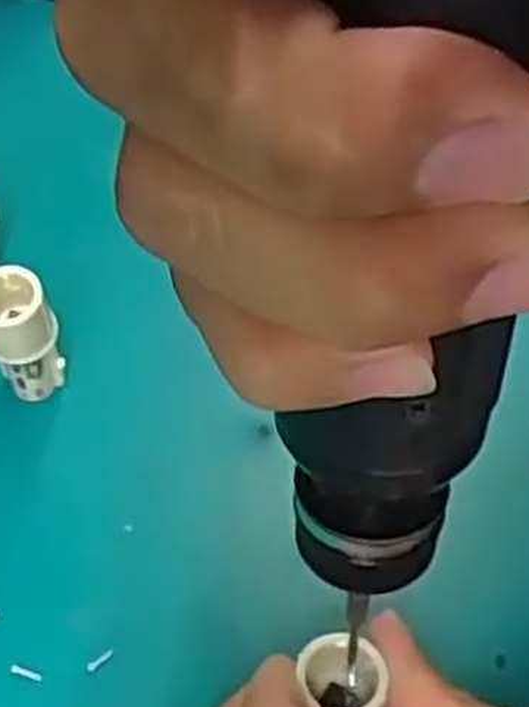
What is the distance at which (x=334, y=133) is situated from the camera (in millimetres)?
103

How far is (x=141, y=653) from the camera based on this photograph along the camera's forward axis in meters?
0.260

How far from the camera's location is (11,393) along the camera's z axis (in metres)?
0.308

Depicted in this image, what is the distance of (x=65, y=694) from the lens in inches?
10.01

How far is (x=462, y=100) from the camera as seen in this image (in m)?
0.104

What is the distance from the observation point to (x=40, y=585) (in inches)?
10.64

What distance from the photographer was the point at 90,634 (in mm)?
263
